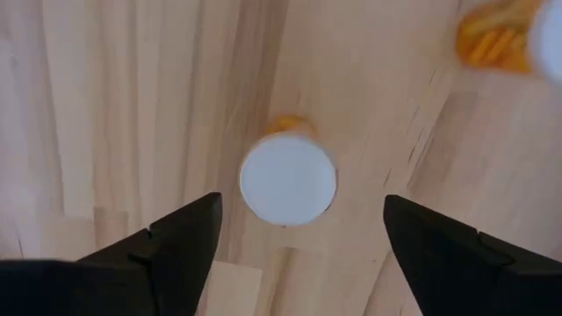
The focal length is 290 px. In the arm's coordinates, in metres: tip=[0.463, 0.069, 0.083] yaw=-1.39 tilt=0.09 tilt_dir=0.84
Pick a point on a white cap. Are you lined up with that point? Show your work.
White cap: pixel (288, 178)
Where the gripper would land: (307, 181)
Error right in the image ≈ -0.009 m
Error up in the image ≈ 0.002 m
Image right, in the arm's axes = (cos(yaw), sin(yaw)) = (cos(-1.39), sin(-1.39)) = (0.180, -0.984)
Image up, in the arm's axes = (-sin(yaw), cos(yaw)) = (0.984, 0.180)
Move = error right * image right + error up * image up = -0.009 * (0.180, -0.984) + 0.002 * (0.984, 0.180) = (0.000, 0.009) m
Target = tip + move = (0.463, 0.069) + (0.000, 0.009) = (0.463, 0.078) m
Distance to move = sqrt(0.000^2 + 0.009^2) = 0.009 m
Lined up (within 0.02 m)? 0.009 < 0.02, so yes
